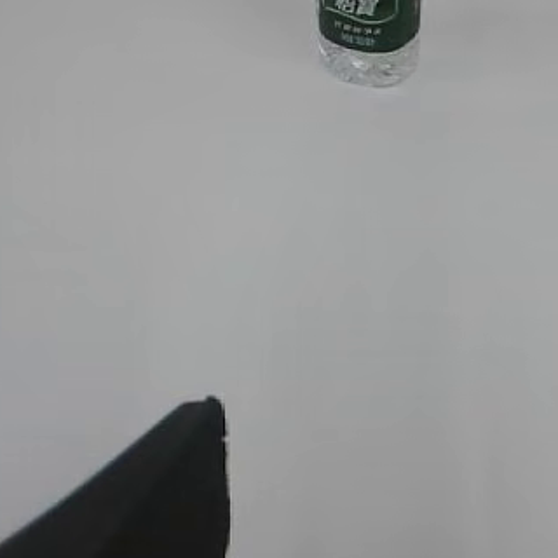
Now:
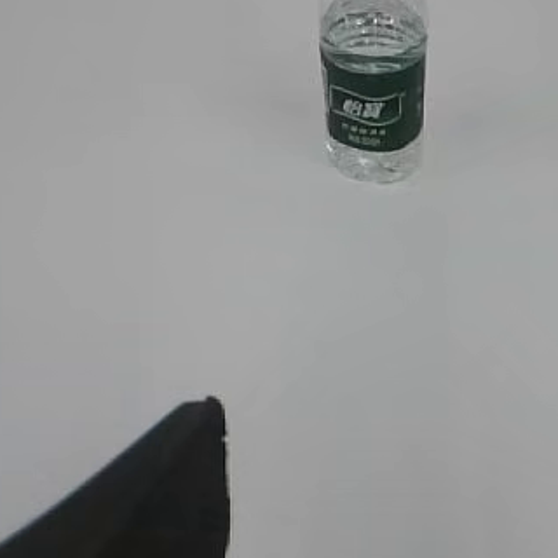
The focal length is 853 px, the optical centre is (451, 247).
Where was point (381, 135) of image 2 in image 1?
[375, 34]
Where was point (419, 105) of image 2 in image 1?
[416, 2]
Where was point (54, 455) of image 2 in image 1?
[40, 359]
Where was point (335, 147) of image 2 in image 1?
[328, 48]
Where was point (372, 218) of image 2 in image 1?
[366, 124]
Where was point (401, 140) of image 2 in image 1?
[397, 40]
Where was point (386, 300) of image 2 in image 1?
[380, 208]
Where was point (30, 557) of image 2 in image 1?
on the gripper
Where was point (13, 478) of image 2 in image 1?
out of view
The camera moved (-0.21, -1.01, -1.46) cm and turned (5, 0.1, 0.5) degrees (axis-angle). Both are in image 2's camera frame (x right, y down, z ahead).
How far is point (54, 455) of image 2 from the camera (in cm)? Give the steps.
Same point in image 1: (40, 359)
Lens distortion: small
With the camera's turn undone = (40, 359) rotated by (-5, -0.1, -0.5) degrees = (33, 440)
Parallax in x = 33 - 54 = -21 px
Pixels from centre = 33 - 451 = -418 px
Depth = (focal length × move right - pixels from centre × move ahead) / parallax = (853 × (-0.21) - (-418) × (-1.46)) / (-21) = (-179.13 - 610.28) / (-21) = -789.41 / (-21) = 37.6 cm
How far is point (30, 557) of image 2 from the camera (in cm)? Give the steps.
Same point in image 1: it moves with the camera, so can't triangulate
Depth by eye ≈ 8.0 cm
